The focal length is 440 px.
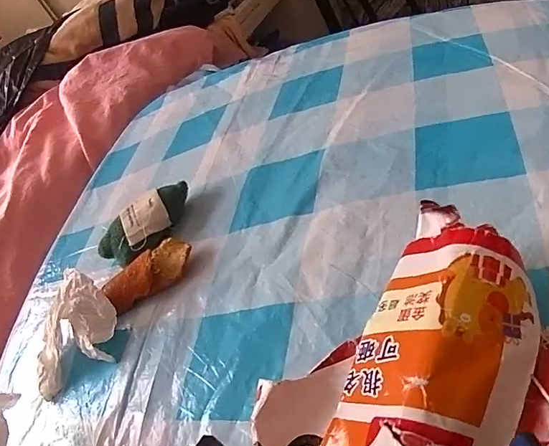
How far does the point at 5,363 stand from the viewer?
0.314 metres

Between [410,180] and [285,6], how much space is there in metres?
0.978

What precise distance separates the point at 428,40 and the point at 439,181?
0.171m

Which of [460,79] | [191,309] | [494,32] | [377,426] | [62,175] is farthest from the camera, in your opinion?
[62,175]

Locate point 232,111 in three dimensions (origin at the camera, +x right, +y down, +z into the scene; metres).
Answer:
(-0.039, -0.098, 0.377)

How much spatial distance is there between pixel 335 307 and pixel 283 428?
0.064 meters

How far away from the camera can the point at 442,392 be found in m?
0.102

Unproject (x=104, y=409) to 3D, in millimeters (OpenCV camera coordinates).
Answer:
(-98, 95, 215)

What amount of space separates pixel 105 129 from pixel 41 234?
0.500ft

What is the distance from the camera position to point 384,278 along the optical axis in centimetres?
18.1

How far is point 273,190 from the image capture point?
26.5 cm

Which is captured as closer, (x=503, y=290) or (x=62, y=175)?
(x=503, y=290)

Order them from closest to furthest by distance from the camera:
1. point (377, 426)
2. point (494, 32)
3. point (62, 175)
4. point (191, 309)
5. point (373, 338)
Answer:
1. point (377, 426)
2. point (373, 338)
3. point (191, 309)
4. point (494, 32)
5. point (62, 175)

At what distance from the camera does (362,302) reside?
0.585ft

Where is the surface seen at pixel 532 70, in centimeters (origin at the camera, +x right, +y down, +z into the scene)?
(15.2, -10.6, 23.3)

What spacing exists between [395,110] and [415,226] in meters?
0.104

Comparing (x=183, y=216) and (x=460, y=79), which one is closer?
(x=460, y=79)

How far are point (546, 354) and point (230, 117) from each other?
31.2cm

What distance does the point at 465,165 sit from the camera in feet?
0.668

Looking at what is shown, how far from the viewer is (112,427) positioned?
0.203m

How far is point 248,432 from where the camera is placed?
0.531 ft

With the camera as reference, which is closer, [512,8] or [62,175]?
[512,8]

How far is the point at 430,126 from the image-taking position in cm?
23.8
